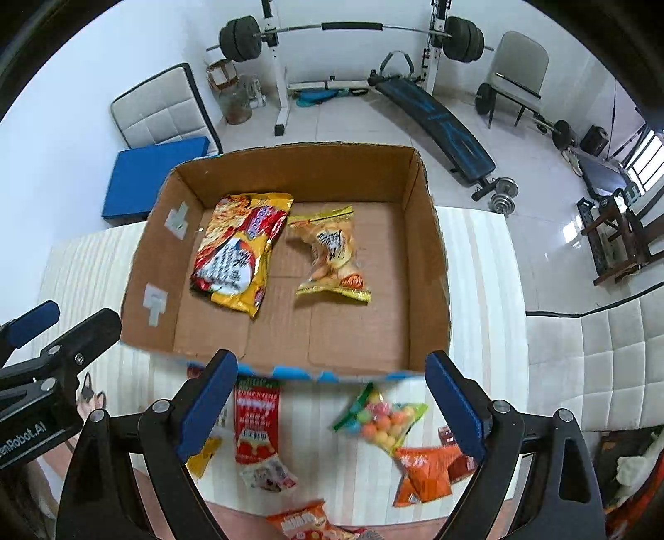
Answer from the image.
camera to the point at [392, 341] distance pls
29.1 centimeters
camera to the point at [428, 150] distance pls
130.5 centimeters
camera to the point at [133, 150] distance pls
67.9 centimeters
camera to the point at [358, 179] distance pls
31.4 centimeters
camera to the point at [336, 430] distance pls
26.9 centimeters
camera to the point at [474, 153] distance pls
113.8 centimeters
